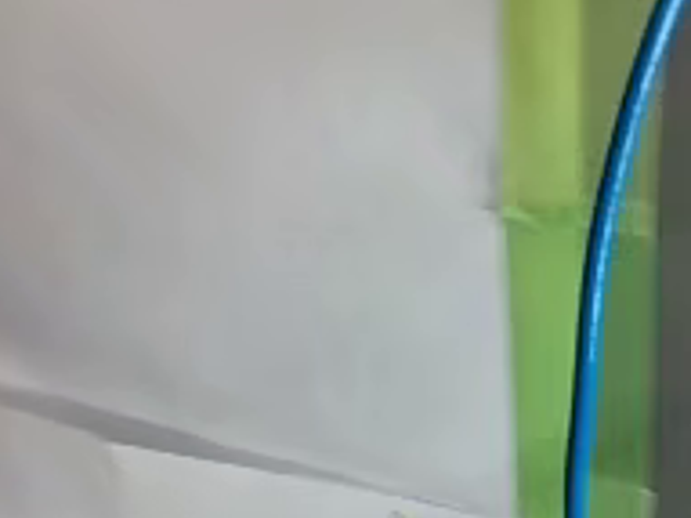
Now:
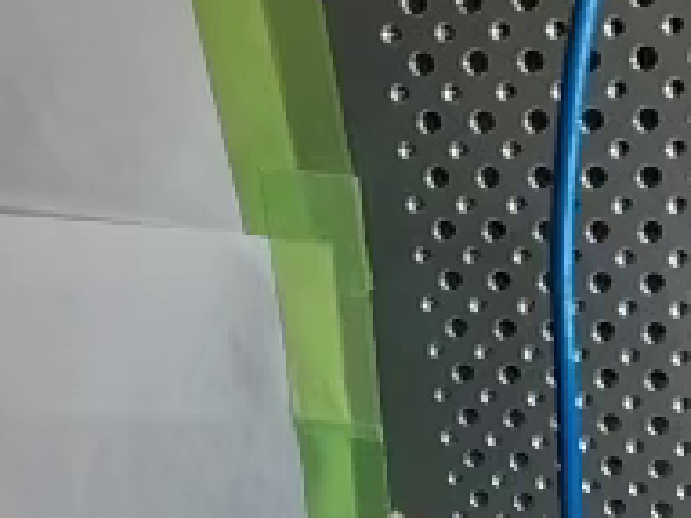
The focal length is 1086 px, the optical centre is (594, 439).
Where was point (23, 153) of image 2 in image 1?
[287, 412]
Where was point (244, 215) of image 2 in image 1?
[514, 505]
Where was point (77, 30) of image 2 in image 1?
[368, 312]
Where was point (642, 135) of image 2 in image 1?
out of view
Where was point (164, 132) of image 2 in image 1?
[444, 418]
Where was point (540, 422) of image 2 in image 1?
out of view
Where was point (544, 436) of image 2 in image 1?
out of view
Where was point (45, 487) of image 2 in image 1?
out of view
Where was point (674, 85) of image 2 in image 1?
out of view
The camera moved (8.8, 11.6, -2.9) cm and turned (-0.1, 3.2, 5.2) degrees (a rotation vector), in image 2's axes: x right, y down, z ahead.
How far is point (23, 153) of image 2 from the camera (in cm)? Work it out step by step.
Match in image 1: (287, 412)
Lens distortion: small
Corrected for the turn = (287, 412) rotated by (0.1, -3.2, -5.2) degrees = (219, 441)
Disparity in y = 441 - 153 = 288 px
Pixels from centre = 441 - 439 = 2 px
Depth = (focal length * move down - pixels from centre * move ahead) / disparity = (1086 * 11.6 - 2 * (-2.9)) / 288 = (12597.6 - (-5.8)) / 288 = 12603.4 / 288 = 43.8 cm
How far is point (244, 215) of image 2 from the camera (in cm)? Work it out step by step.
Match in image 1: (514, 505)
Lens distortion: small
Corrected for the turn = (514, 505) rotated by (0.1, -3.2, -5.2) degrees = (459, 513)
Disparity in y = 513 - 215 = 298 px
Pixels from centre = 513 - 439 = 74 px
Depth = (focal length * move down - pixels from centre * move ahead) / disparity = (1086 * 11.6 - 74 * (-2.9)) / 298 = (12597.6 - (-214.6)) / 298 = 12812.2 / 298 = 43.0 cm
